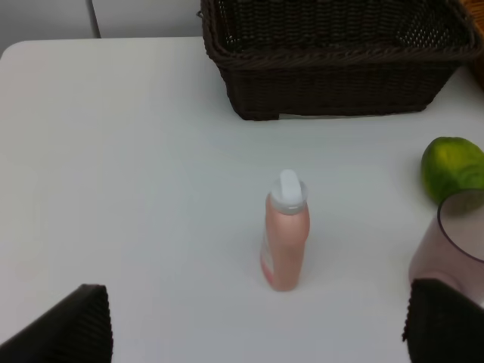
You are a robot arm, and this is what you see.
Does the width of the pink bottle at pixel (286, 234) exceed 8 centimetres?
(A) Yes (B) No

B

